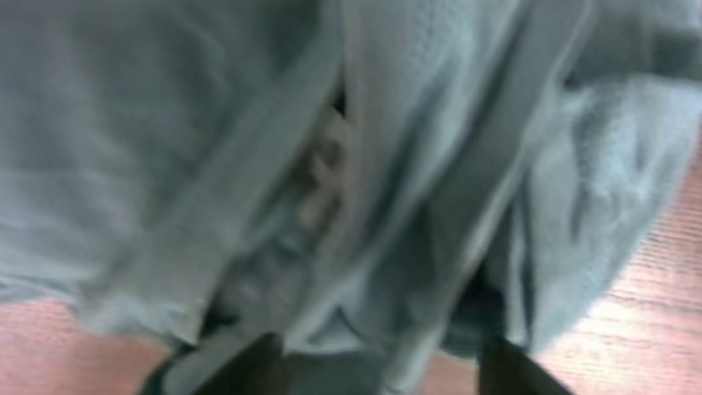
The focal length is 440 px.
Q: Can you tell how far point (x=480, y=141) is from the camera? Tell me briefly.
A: That's 8.5 cm.
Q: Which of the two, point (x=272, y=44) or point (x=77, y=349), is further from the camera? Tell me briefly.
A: It's point (x=77, y=349).
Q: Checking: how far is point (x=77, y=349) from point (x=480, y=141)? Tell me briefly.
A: It's about 19.6 cm.
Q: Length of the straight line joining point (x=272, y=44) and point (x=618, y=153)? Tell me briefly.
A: I get 8.1 cm.
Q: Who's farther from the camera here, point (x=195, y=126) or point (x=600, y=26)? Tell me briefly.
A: My answer is point (x=195, y=126).
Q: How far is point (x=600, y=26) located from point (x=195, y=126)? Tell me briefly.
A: I get 9.7 cm.
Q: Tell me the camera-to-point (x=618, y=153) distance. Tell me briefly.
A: About 8.8 cm from the camera.
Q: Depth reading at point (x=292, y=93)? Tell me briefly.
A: The depth is 10.4 cm.
